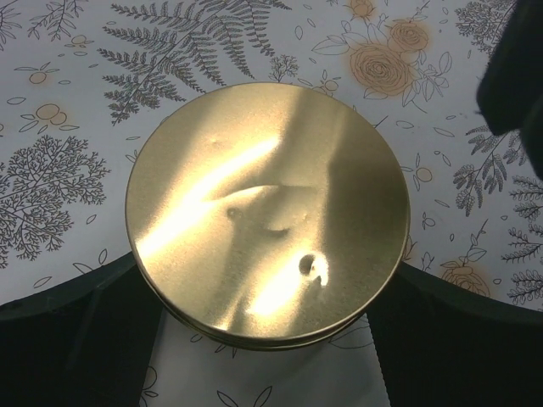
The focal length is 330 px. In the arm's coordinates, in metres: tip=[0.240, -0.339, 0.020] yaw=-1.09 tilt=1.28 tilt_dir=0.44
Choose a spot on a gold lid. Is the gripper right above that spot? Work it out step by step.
Gold lid: pixel (268, 199)
Spot straight below the gripper: (261, 246)
Error right in the picture ≈ -0.005 m, after correcting for the viewing angle (in raw pixels, the point is right of the landing spot)
Error up in the picture ≈ -0.004 m
Picture right, in the arm's axes = (cos(yaw), sin(yaw)) = (cos(-1.09), sin(-1.09)) = (0.462, -0.887)
Picture up, in the arm's axes = (-sin(yaw), cos(yaw)) = (0.887, 0.462)
Move = error right * picture right + error up * picture up = -0.005 * (0.462, -0.887) + (-0.004) * (0.887, 0.462) = (-0.006, 0.003) m
Goal = tip + move = (0.240, -0.339) + (-0.006, 0.003) = (0.234, -0.336) m
Distance to move = sqrt((-0.006)^2 + 0.003^2) = 0.007 m
Lined up (within 0.02 m)? 0.007 < 0.02, so yes
